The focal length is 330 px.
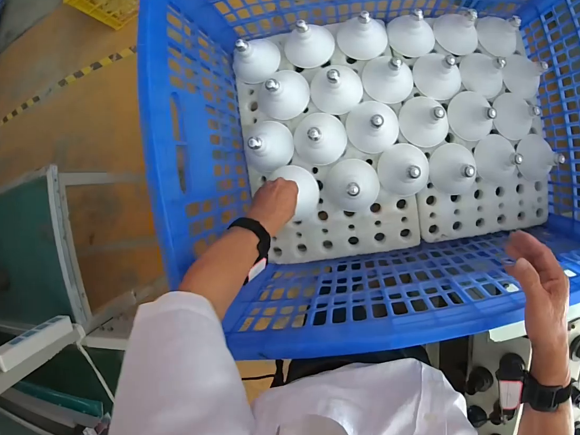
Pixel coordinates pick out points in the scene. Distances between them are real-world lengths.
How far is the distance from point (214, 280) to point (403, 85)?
1.901ft

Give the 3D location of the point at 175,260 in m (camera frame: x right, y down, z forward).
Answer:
(-0.155, 0.057, 0.415)

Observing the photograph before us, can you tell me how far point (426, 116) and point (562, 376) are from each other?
0.586 metres

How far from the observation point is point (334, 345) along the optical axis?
392 millimetres

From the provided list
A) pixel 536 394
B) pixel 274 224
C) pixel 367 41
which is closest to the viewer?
pixel 536 394

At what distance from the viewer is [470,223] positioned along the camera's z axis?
0.695 m

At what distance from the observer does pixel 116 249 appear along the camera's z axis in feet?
4.953

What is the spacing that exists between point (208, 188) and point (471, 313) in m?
0.446

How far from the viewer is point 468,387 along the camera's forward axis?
21.60 inches

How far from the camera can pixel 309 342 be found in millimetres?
408

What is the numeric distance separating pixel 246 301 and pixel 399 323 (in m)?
0.295

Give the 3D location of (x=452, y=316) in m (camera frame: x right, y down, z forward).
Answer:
(0.210, 0.130, 0.373)

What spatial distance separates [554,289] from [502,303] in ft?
0.382

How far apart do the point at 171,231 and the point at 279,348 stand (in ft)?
0.694

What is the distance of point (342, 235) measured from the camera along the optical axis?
74.8 centimetres

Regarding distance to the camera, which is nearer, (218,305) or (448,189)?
(218,305)

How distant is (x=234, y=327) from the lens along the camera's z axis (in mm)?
495

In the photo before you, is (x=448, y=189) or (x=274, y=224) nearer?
(x=274, y=224)

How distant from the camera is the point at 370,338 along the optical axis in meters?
0.389

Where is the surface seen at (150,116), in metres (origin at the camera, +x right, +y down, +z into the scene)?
(-0.188, -0.134, 0.391)

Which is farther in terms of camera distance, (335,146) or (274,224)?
(335,146)

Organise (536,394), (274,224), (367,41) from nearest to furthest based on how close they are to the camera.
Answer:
1. (536,394)
2. (274,224)
3. (367,41)

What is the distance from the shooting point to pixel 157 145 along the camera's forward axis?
1.312 feet
